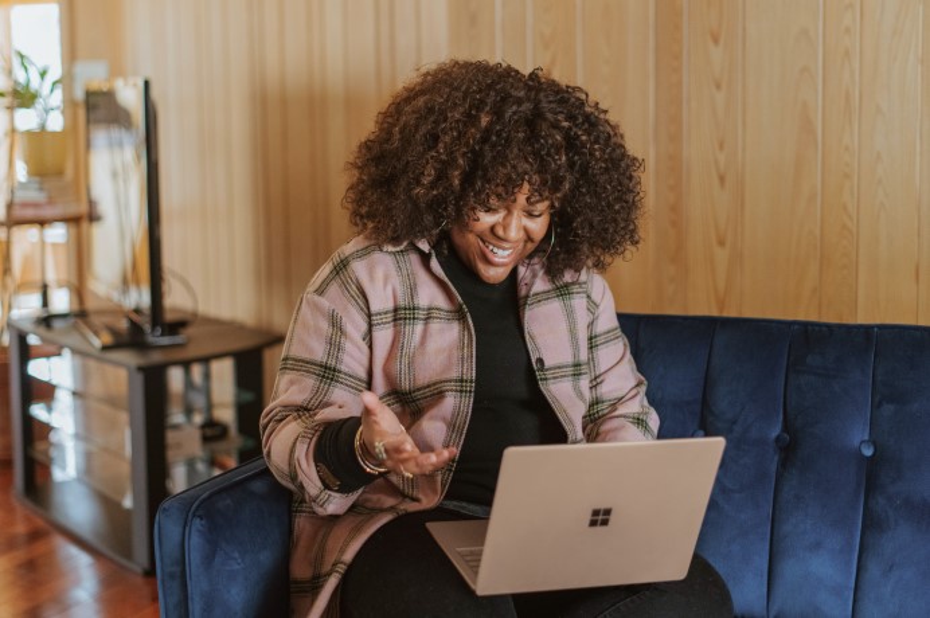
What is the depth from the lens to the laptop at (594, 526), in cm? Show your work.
Opposite edges: (425, 526), (709, 504)
True size parallel to the image plane ≈ 35.0 cm
Size in pixels = √((709 - 425)² + (526 - 504)²) = 285 px
Focal length ≈ 1190 px
Depth = focal length · true size / size in pixels = 1190 · 35.0 / 285 = 146.1 cm
